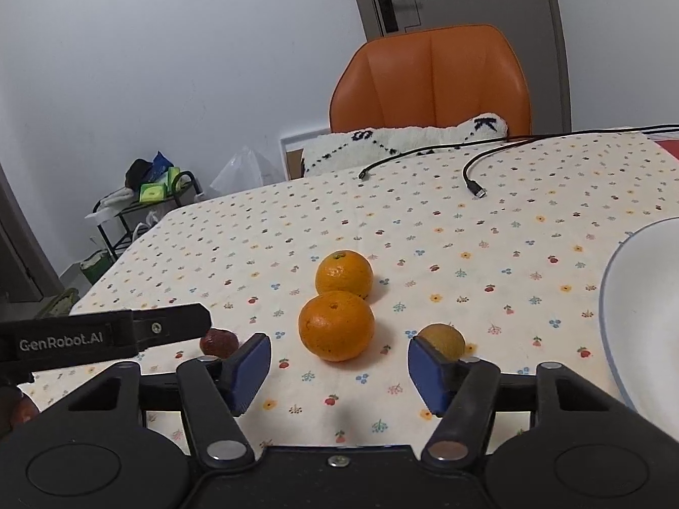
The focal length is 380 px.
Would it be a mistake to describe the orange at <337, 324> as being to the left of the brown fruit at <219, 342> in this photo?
yes
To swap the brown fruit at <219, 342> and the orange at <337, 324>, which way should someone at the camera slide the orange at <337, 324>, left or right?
left
